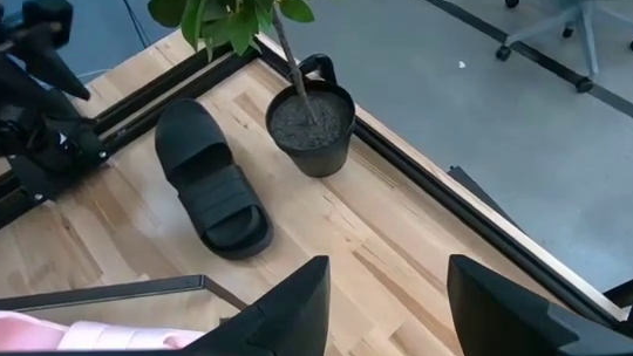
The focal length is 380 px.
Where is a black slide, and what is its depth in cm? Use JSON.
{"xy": [218, 198], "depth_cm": 50.9}
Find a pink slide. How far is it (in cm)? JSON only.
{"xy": [11, 331], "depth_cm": 27.9}
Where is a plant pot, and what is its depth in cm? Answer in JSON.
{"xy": [318, 151], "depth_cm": 49.6}
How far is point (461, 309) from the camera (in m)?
0.095
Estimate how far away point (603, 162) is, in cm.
157.6
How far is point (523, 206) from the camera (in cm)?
150.7
